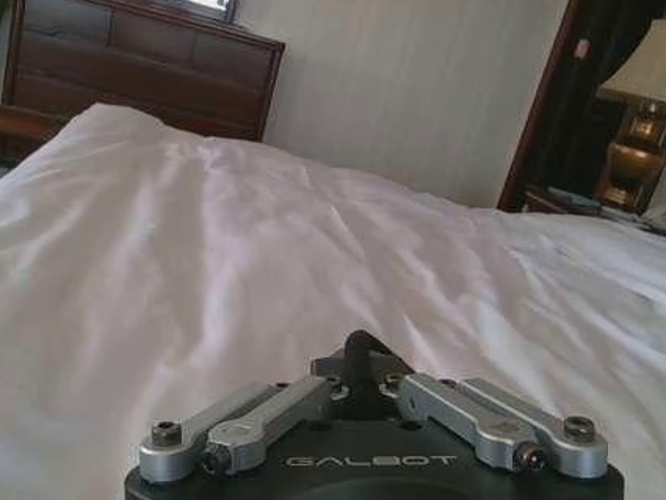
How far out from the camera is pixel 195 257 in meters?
0.661

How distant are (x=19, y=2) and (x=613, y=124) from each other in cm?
305.8

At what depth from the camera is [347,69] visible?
11.021 ft

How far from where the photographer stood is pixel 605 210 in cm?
232.2

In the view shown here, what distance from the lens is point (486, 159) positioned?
12.096ft

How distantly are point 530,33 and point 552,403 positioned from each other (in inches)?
131.52

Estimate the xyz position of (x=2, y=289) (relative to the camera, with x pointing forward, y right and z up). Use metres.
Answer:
(0.460, -0.249, -0.029)

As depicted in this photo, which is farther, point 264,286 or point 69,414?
point 264,286

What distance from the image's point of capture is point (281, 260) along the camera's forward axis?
0.709 m

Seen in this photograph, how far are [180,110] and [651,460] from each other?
257.9cm

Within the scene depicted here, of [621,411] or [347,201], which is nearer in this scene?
[621,411]

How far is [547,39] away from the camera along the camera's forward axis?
3.512 meters

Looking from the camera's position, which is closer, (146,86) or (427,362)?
(427,362)

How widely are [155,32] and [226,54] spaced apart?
12.49 inches

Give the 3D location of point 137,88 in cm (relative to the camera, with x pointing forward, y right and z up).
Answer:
(271.3, -87.4, 72.1)

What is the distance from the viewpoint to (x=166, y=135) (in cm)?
129.2

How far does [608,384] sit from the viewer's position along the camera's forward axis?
25.35 inches

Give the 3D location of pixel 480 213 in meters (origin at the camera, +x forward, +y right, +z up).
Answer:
(1.551, 0.367, 0.091)

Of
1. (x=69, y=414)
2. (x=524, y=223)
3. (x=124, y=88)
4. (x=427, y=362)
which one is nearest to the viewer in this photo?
(x=69, y=414)

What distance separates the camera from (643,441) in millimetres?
553

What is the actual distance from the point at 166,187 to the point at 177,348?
475 mm

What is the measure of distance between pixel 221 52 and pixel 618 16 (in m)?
2.163

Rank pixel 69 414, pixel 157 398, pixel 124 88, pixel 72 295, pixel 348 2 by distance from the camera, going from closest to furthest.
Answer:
pixel 69 414, pixel 157 398, pixel 72 295, pixel 124 88, pixel 348 2
